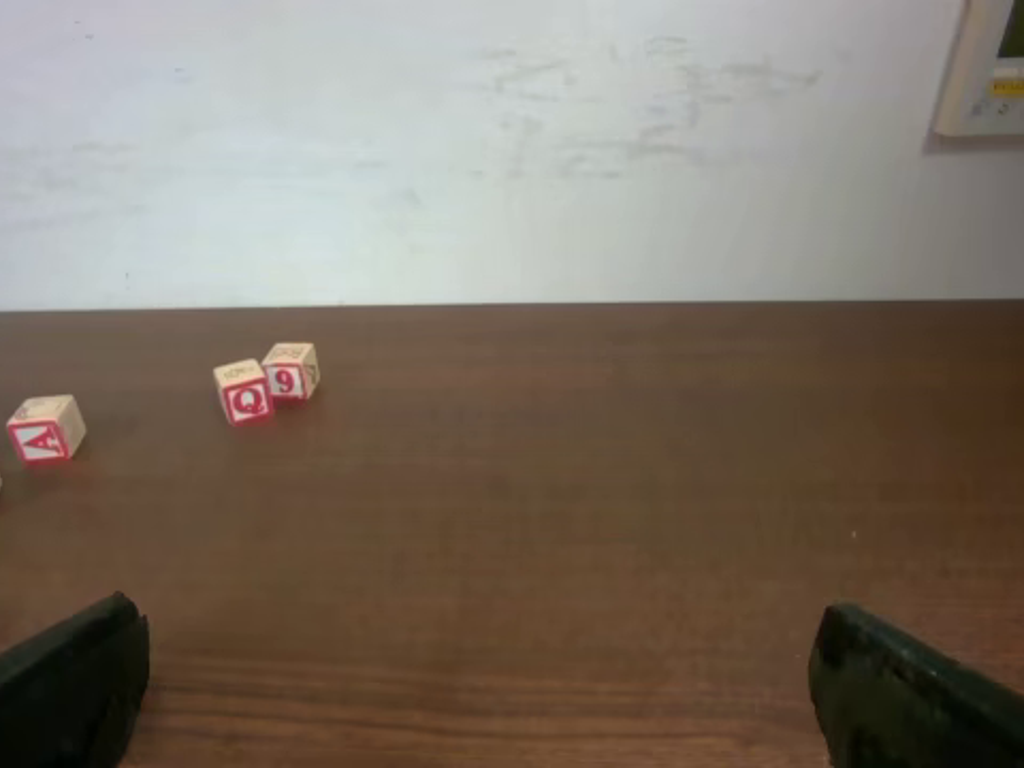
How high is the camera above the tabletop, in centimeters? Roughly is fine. 25 centimetres
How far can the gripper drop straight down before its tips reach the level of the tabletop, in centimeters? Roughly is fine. 17 centimetres
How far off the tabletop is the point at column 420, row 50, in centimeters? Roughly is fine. 21 centimetres
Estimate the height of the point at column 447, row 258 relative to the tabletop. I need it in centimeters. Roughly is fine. 4 centimetres
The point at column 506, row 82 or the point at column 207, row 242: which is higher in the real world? The point at column 506, row 82
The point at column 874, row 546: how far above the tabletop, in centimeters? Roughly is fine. 0 centimetres
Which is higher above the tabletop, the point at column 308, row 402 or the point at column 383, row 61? The point at column 383, row 61
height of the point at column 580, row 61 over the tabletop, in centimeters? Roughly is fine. 20 centimetres
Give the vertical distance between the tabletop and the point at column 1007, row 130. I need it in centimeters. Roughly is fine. 15 centimetres
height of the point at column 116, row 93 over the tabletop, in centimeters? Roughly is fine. 19 centimetres
